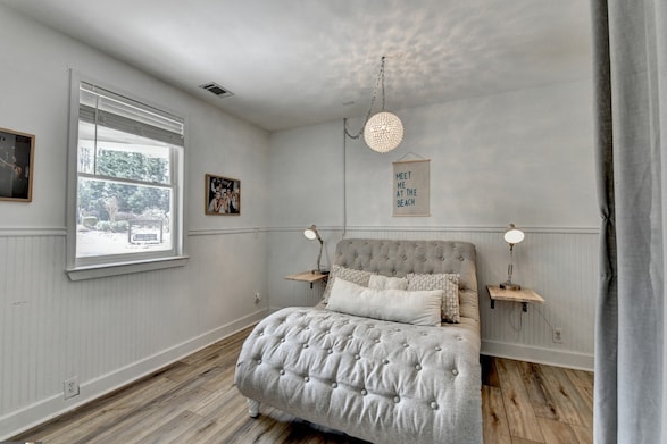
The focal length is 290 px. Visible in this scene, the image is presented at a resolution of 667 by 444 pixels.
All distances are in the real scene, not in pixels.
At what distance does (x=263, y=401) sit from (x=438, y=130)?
295 cm

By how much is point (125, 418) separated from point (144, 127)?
2176 mm

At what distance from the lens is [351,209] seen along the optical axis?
3.60m

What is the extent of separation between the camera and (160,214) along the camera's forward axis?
2.72 m

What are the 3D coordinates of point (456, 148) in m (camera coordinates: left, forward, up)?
(-1.29, 3.08, 0.78)

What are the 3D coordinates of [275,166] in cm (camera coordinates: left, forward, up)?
(80, 404, 77)

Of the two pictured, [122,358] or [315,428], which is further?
[122,358]

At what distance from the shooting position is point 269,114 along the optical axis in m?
3.44

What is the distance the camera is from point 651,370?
17.0 inches

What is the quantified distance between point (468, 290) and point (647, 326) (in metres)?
2.32

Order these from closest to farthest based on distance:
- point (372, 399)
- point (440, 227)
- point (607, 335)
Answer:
point (607, 335)
point (372, 399)
point (440, 227)

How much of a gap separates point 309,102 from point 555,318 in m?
3.19

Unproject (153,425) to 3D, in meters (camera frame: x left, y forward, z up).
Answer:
(1.14, 1.84, -1.29)

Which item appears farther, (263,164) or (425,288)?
(263,164)

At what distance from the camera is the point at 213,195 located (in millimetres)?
3158

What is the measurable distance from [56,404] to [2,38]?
2304 mm

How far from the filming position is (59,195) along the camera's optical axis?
6.47 ft

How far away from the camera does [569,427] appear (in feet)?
5.97

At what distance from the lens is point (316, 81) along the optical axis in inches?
105

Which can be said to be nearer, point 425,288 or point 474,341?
point 474,341

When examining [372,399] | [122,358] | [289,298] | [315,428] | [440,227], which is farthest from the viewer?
[289,298]

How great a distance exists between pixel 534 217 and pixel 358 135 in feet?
6.70

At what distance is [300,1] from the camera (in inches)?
67.7
